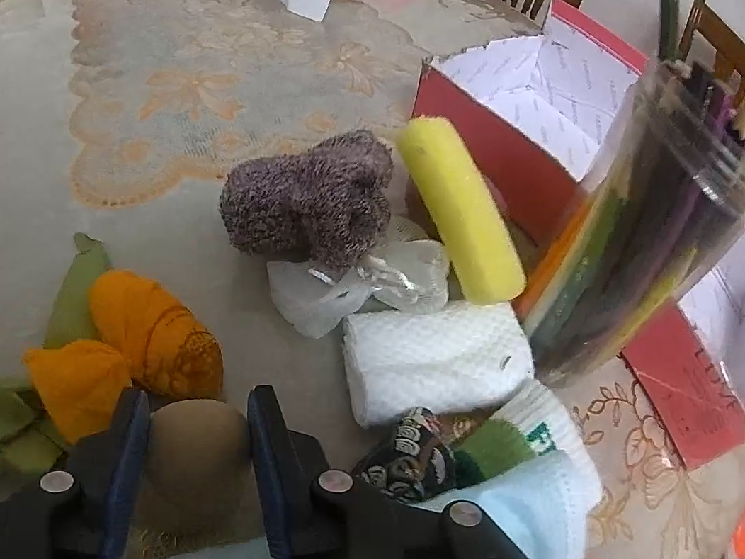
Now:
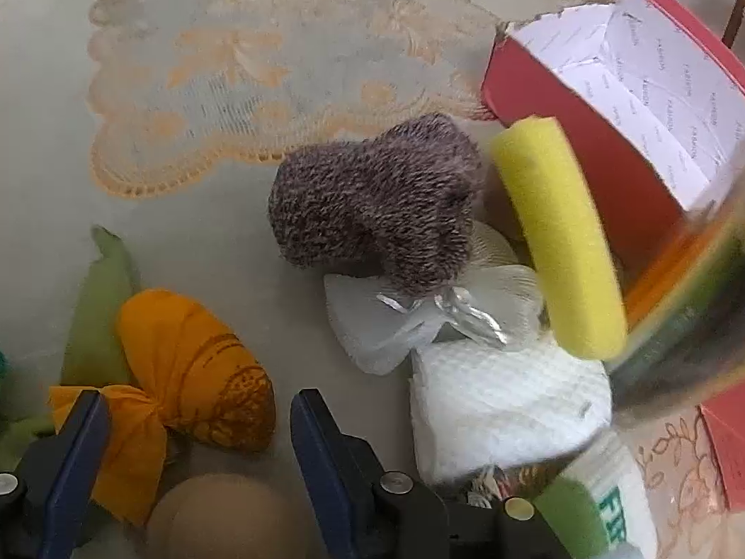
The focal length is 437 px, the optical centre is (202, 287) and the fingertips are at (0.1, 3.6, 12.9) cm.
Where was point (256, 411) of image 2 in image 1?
[210, 363]
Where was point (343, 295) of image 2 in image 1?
[281, 273]
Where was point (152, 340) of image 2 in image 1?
[123, 305]
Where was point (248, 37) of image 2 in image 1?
[210, 77]
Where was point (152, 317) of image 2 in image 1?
[122, 287]
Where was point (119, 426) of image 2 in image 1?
[89, 369]
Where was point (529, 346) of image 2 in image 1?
[446, 309]
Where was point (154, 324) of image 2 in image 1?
[125, 292]
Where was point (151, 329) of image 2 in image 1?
[122, 296]
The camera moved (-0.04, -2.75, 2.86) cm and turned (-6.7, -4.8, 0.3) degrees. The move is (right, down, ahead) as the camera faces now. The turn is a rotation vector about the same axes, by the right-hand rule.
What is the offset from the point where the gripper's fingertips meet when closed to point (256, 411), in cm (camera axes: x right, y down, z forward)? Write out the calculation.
Same point in image 1: (210, 363)
Lens distortion: small
With the camera's turn undone = (210, 363) rotated by (6.7, 4.8, -0.3) degrees = (247, 311)
Parallax in y = 311 − 411 = -100 px
Pixels from centre = 311 − 287 = 24 px
Depth = (focal length × move down − pixels from centre × move ahead) / parallax = (437 × (-2.75) − 24 × 2.86) / (-100) = (-1201.75 − 68.64) / (-100) = -1270.39 / (-100) = 12.7 cm
Right of the camera = (x − centre x) × depth / focal length = (256 − 202) × 12.7 / 437 = 1.6 cm
Down from the camera = (y − centre y) × depth / focal length = (411 − 287) × 12.7 / 437 = 3.6 cm
From the fingertips = (right, down, depth) − fingertips = (1.6, 3.6, 12.7) − (0.1, 3.6, 12.9) = (1.5, 0.0, -0.2) cm
Between the fingers? yes
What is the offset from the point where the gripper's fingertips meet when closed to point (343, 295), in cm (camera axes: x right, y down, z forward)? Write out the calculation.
Same point in image 1: (281, 273)
Lens distortion: small
With the camera's turn undone = (281, 273) rotated by (6.7, 4.8, -0.3) degrees = (320, 220)
Parallax in y = 220 − 295 = -75 px
Pixels from centre = 220 − 287 = -67 px
Depth = (focal length × move down − pixels from centre × move ahead) / parallax = (437 × (-2.75) − (-67) × 2.86) / (-75) = (-1201.75 − (-191.62)) / (-75) = -1010.13 / (-75) = 13.5 cm
Right of the camera ≈ 4.5 cm
Down from the camera ≈ 0.3 cm
From the fingertips = (right, down, depth) − fingertips = (4.5, 0.3, 13.5) − (0.1, 3.6, 12.9) = (4.4, -3.3, 0.6) cm
Between the fingers? no
